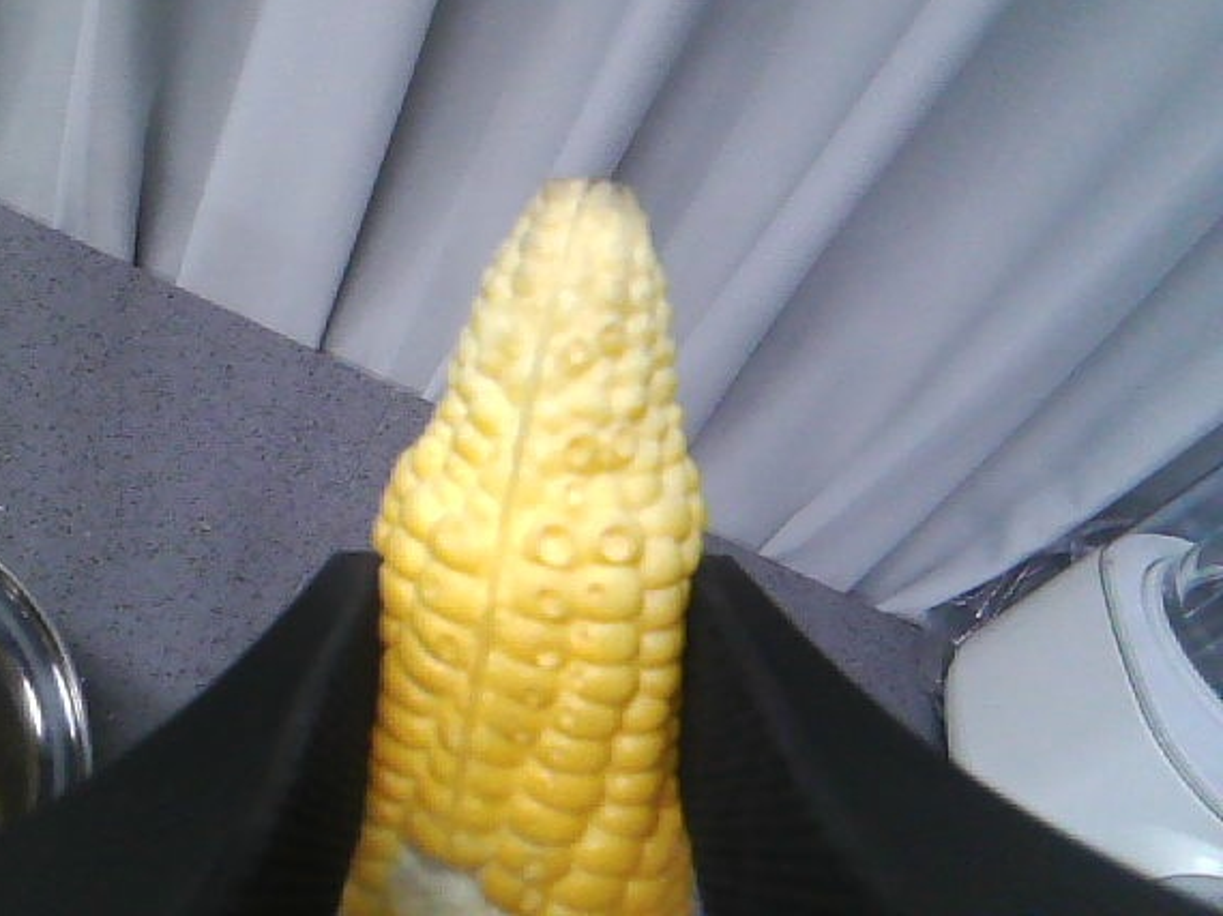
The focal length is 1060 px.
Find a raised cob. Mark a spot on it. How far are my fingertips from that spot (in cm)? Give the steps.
Where the fingertips would meet: at (536, 629), depth ≈ 12.0 cm
Raised cob: at (541, 533), depth ≈ 10.6 cm
Ahead = object depth - fingertip depth = 10.6 - 12.0 = -1.4 cm
Right of the fingertips ≈ 0.1 cm
Down from the fingertips ≈ -1.3 cm
Straight-line distance = sqrt(ahead^2 + right^2 + down^2) = sqrt((-1.4)^2 + 0.1^2 + (-1.3)^2) = 1.9 cm
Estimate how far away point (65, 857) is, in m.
0.06
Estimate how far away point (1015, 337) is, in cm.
57.1
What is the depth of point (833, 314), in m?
0.62
